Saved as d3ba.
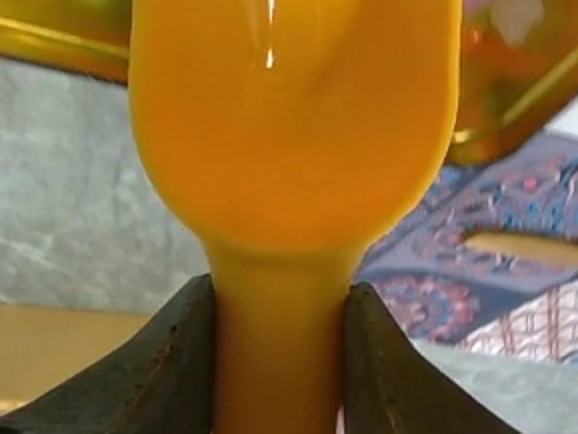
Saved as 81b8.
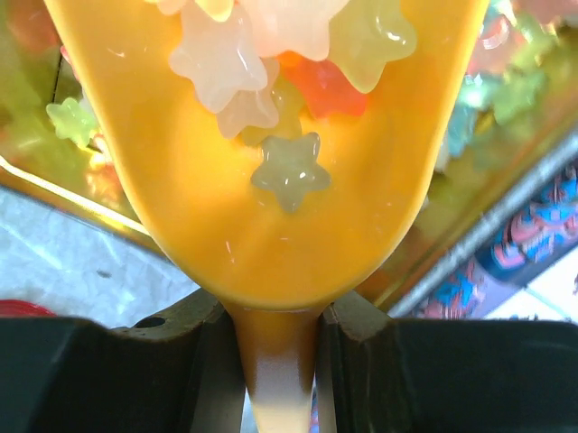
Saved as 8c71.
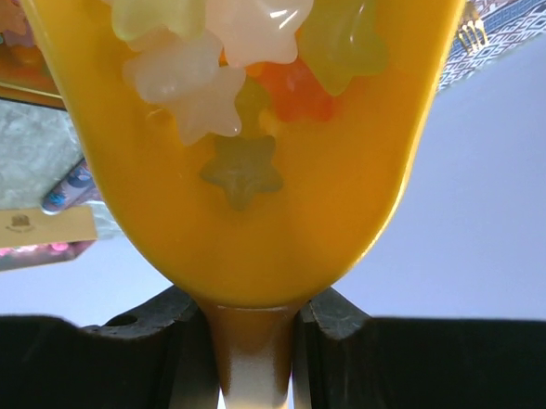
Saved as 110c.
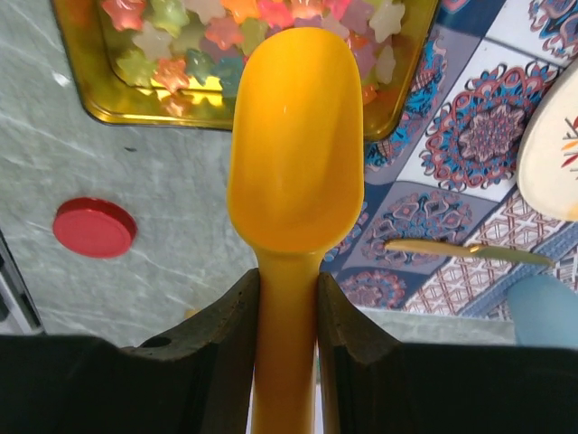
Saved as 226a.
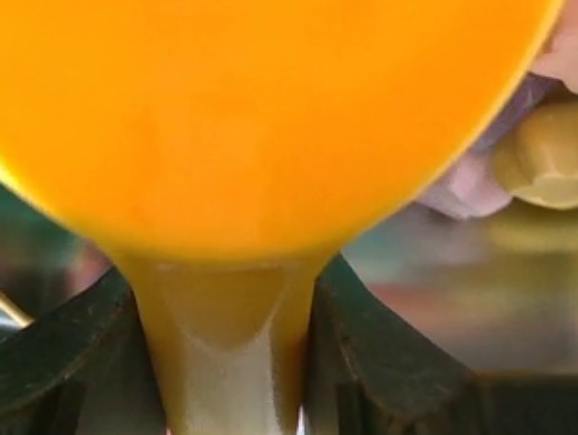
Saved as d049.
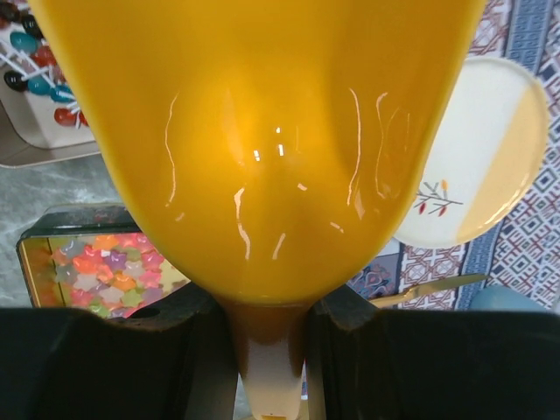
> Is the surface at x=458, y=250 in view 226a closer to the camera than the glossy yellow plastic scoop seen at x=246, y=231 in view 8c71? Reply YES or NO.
NO
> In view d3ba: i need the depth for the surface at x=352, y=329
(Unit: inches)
3.9 inches
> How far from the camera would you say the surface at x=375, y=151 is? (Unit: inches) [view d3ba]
5.1 inches
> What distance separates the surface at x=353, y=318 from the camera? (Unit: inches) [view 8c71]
2.9 inches
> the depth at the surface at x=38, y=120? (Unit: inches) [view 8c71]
12.2 inches
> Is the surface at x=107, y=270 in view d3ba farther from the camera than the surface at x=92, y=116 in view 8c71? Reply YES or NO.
YES
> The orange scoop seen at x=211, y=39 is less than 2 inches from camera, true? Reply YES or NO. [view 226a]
NO
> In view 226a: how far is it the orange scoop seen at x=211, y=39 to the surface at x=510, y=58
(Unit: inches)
1.3 inches
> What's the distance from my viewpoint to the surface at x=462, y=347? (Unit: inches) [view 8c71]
1.2 inches
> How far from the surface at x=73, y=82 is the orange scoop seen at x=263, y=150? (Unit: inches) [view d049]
1.3 inches
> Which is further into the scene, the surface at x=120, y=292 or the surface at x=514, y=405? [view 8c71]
The surface at x=120, y=292
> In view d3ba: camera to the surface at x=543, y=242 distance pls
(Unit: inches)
14.9 inches
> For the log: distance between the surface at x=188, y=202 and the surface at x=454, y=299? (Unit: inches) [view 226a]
4.0 inches
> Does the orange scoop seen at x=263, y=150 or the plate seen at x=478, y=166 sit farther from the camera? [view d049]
The plate
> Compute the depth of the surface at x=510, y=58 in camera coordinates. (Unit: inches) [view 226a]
3.0 inches
